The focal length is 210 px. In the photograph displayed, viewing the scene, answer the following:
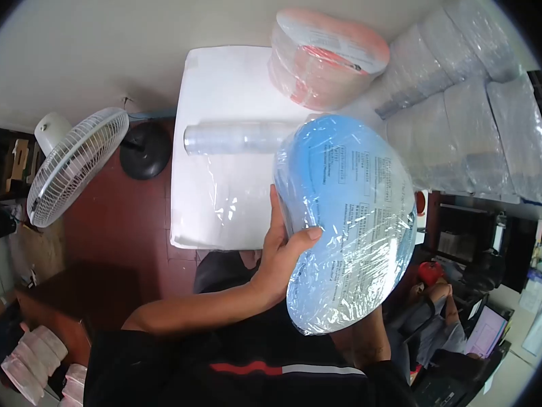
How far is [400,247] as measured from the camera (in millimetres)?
262

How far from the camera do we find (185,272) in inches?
48.10

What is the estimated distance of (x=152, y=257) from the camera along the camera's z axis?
3.982 ft

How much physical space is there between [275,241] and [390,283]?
188 mm

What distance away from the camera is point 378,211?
0.836 feet

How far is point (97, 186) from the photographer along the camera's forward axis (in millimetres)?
1059

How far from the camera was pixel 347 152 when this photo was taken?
0.252 m

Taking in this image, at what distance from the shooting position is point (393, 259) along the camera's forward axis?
25.8 cm

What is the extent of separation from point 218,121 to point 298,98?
0.757 ft

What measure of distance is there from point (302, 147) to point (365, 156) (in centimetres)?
8.9

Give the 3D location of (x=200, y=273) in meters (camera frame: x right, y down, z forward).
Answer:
(-0.217, 0.218, 0.594)

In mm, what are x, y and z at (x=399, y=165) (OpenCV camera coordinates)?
(195, -59, 268)

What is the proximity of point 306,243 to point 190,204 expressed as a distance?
361 mm

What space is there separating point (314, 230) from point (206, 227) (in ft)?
1.075

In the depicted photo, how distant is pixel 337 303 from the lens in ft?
0.790

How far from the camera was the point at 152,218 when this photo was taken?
116.3cm

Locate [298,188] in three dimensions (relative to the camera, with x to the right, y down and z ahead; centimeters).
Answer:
(3.3, -1.8, 24.6)

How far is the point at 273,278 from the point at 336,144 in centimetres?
18.4
